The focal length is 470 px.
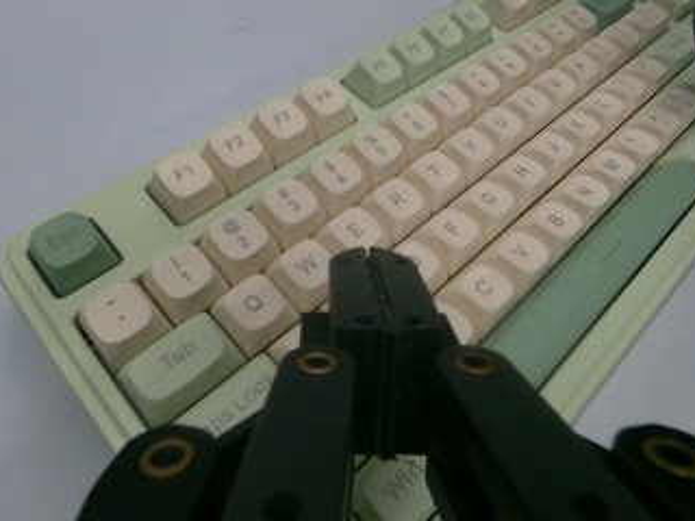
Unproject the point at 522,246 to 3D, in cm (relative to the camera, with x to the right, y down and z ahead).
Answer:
(5.2, -0.4, 14.5)

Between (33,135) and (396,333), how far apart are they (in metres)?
0.197

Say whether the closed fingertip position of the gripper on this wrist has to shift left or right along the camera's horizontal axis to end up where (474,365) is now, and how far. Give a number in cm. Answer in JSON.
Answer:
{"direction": "right", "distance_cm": 1.7}

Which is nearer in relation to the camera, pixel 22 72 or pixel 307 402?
pixel 307 402

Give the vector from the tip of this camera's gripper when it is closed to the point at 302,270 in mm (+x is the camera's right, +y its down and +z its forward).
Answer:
(-15, -5, 18)

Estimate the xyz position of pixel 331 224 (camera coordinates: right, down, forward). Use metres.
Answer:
(-0.005, -0.011, 0.142)

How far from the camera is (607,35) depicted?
0.712 ft

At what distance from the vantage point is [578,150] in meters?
0.176

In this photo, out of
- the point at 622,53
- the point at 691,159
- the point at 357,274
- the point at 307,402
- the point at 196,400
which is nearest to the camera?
the point at 307,402

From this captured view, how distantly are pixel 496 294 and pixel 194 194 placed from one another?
0.092 metres

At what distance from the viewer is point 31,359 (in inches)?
5.53

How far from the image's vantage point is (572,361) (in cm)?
13.2

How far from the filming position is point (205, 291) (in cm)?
12.4

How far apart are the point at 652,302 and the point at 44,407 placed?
0.185 metres

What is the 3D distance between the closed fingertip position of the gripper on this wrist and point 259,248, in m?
0.034

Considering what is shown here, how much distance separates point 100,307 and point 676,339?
18.3cm

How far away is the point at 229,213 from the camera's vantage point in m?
0.134

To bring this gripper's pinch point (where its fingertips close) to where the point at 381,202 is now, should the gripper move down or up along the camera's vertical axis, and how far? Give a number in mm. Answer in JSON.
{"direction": "up", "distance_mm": 25}

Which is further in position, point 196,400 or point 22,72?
point 22,72

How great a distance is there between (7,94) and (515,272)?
231mm

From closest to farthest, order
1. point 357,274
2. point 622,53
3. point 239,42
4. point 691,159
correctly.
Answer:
point 357,274 < point 691,159 < point 622,53 < point 239,42

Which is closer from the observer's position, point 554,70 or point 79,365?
point 79,365

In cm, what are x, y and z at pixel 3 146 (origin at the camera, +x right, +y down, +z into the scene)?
(-14.6, -4.8, 18.9)

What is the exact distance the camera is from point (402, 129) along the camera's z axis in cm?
16.3

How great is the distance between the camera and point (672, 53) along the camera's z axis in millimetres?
215

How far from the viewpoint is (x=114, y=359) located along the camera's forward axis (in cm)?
11.3

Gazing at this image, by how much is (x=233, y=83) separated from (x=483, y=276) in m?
0.156
